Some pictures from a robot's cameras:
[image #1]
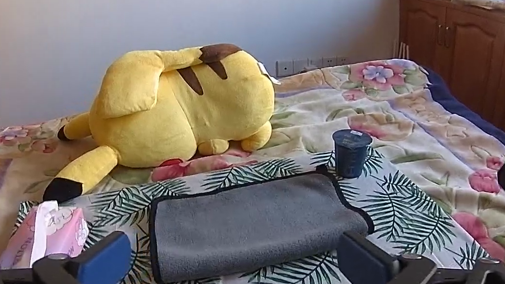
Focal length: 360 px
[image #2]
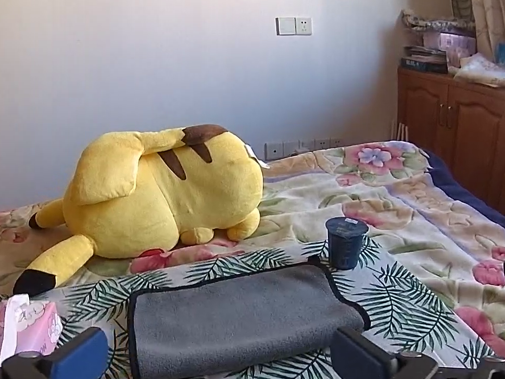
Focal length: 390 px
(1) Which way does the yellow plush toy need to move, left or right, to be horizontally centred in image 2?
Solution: right
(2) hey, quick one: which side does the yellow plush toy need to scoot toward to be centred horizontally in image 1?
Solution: right
